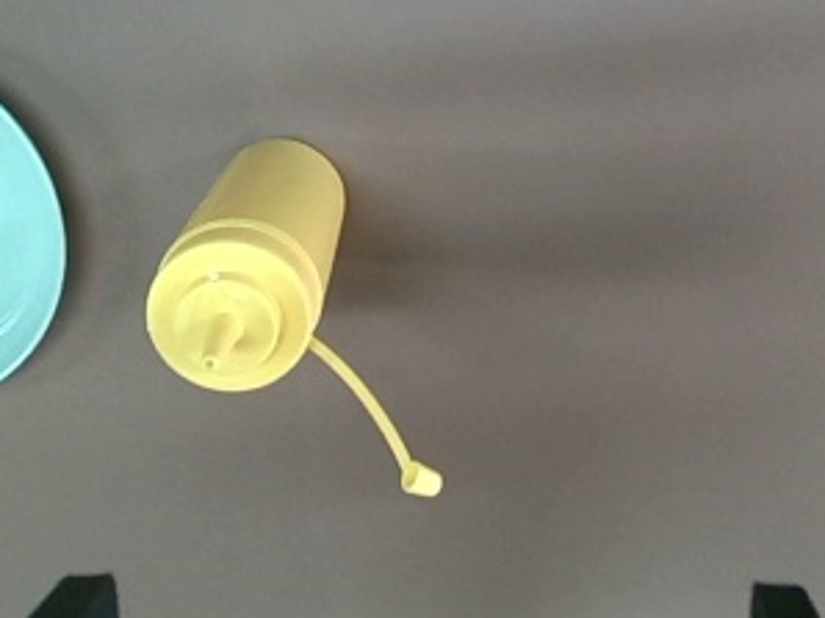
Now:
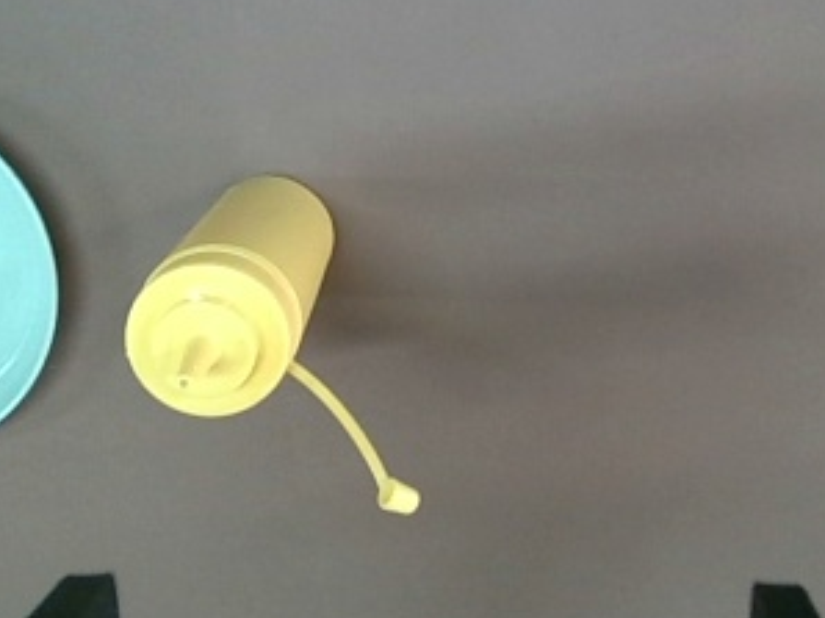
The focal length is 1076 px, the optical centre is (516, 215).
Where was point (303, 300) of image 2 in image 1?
[321, 272]
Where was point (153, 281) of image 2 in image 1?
[173, 256]
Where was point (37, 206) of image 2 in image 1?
[44, 161]
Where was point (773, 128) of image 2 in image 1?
[790, 105]
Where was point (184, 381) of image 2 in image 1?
[208, 360]
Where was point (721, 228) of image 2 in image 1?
[733, 203]
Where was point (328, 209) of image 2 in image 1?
[339, 171]
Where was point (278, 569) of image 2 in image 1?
[280, 525]
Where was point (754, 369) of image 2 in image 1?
[758, 342]
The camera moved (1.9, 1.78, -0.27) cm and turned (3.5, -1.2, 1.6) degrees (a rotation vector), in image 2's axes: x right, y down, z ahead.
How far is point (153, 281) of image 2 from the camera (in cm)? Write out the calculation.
Match in image 1: (173, 256)
Lens distortion: small
Corrected for the turn = (173, 256) rotated by (-3.5, 1.2, -1.6) degrees = (198, 331)
Shift in y = 331 − 281 = 50 px
Pixels from centre = 331 − 215 = 116 px
Depth = (focal length × move down − pixels from centre × move ahead) ÷ shift = (1076 × 1.78 − 116 × (-0.27)) ÷ 50 = (1915.28 − (-31.32)) ÷ 50 = 1946.6 ÷ 50 = 38.9 cm
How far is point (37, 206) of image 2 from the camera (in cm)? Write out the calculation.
Match in image 1: (44, 161)
Lens distortion: small
Corrected for the turn = (44, 161) rotated by (-3.5, 1.2, -1.6) degrees = (71, 240)
Shift in x = 71 − 37 = 34 px
Pixels from centre = 71 − 516 = -445 px
Depth = (focal length × move right − pixels from centre × move ahead) ÷ shift = (1076 × 1.9 − (-445) × (-0.27)) ÷ 34 = (2044.4 − 120.15) ÷ 34 = 1924.25 ÷ 34 = 56.6 cm
